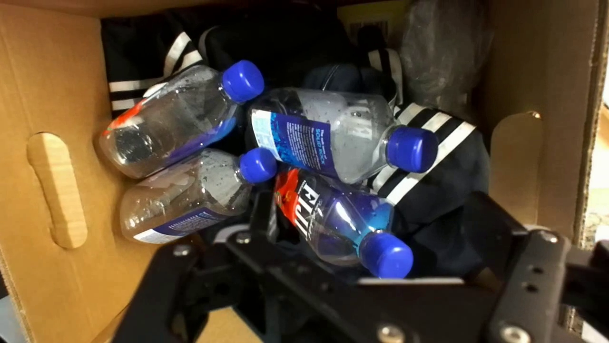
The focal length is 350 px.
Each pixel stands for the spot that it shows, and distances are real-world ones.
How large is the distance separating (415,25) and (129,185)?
34.5cm

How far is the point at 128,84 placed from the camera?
0.378 metres

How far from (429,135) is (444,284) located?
0.497 feet

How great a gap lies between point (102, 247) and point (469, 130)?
0.367 meters

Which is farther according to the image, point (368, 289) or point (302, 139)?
point (302, 139)

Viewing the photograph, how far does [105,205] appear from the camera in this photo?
0.368 metres

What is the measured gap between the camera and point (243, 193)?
0.334 m

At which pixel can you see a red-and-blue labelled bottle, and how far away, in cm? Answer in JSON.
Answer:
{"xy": [328, 219], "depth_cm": 27.0}

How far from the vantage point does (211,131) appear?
31.0 centimetres

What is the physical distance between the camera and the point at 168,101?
0.975 feet

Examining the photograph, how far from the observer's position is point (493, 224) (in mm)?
136

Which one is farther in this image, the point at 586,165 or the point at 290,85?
the point at 290,85

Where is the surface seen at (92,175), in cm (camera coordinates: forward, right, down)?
(35.2, -21.6, 0.3)

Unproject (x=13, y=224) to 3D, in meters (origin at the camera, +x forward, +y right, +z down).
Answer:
(0.273, -0.229, 0.041)

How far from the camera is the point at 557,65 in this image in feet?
0.631

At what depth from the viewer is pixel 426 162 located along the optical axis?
236 millimetres

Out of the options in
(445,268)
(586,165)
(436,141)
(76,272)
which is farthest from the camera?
(76,272)

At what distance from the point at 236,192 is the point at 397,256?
0.161 m
